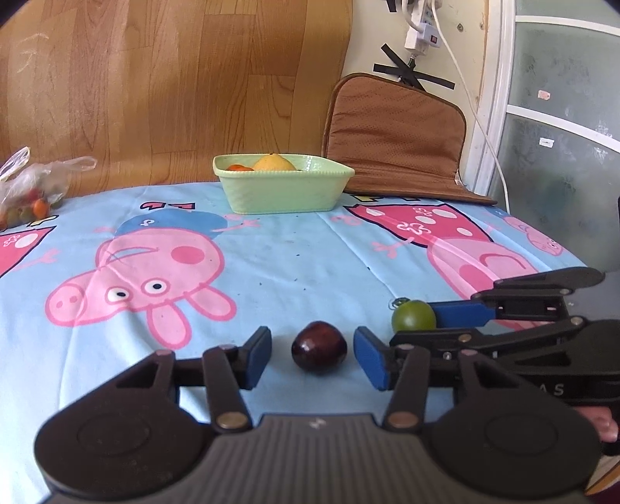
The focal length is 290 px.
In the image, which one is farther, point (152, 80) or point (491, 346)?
point (152, 80)

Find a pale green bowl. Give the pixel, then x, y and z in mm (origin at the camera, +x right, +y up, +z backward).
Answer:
[282, 194], at (-38, 81, -313)

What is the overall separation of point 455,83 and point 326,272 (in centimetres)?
64.1

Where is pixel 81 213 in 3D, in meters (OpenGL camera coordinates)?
(-0.322, 0.073, -0.293)

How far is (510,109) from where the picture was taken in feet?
1.69

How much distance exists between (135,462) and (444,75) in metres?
0.77

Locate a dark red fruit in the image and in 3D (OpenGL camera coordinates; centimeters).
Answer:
[318, 347], at (0.1, -4.0, -14.2)

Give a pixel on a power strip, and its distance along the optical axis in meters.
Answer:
(420, 31), 0.391 meters

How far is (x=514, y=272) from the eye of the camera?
27.1 cm

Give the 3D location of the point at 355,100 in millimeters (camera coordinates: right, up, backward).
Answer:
(74, 323, -492)

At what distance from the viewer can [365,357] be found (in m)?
0.13

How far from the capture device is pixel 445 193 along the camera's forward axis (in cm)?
49.3

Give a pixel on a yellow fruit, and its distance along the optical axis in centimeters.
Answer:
(274, 163), 32.7 centimeters

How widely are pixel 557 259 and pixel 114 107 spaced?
763mm

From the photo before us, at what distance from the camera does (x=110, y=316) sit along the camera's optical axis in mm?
153

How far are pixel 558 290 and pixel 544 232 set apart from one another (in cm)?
55.3

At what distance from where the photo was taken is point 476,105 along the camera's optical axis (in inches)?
23.23

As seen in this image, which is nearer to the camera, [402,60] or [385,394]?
[385,394]

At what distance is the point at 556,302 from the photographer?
0.418 feet

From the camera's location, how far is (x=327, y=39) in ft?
1.31

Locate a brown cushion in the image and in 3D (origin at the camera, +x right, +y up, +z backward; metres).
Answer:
[395,136], at (0.164, 0.276, -0.551)

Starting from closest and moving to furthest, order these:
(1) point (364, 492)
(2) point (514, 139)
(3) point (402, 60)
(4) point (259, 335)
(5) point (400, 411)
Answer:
(1) point (364, 492) → (5) point (400, 411) → (4) point (259, 335) → (3) point (402, 60) → (2) point (514, 139)
